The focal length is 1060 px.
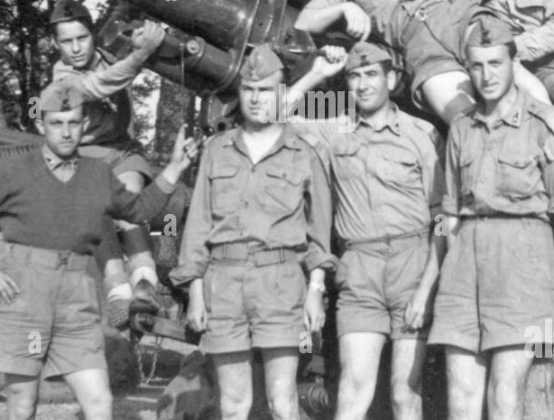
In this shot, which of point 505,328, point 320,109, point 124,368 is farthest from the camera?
point 124,368

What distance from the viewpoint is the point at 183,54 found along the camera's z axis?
471 centimetres

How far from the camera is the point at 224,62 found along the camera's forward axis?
478 centimetres

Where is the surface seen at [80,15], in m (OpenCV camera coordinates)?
(-1.01, -1.00, 5.42)

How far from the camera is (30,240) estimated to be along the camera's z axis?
4135mm

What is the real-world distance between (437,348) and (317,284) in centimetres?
57

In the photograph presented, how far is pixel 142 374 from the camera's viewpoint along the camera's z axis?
724cm

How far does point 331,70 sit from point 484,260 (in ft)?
3.68

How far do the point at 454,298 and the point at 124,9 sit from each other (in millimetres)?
2437

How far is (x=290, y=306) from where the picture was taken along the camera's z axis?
396 cm

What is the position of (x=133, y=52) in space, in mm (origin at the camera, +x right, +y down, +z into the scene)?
(-642, -705, 4746)

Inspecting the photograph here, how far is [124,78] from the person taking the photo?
493 centimetres

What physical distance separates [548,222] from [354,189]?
29.6 inches

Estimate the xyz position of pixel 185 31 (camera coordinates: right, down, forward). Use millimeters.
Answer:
(-425, -829, 4897)

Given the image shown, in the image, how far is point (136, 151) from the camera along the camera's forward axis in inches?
230

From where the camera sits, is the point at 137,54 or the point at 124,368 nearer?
the point at 137,54

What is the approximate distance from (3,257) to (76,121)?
0.60 meters

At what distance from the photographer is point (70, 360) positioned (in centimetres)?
416

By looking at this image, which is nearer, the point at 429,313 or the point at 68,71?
the point at 429,313

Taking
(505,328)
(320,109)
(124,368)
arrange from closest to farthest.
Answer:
(505,328)
(320,109)
(124,368)

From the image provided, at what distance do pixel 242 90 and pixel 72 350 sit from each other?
1208 mm

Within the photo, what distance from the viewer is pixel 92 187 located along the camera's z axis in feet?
13.9
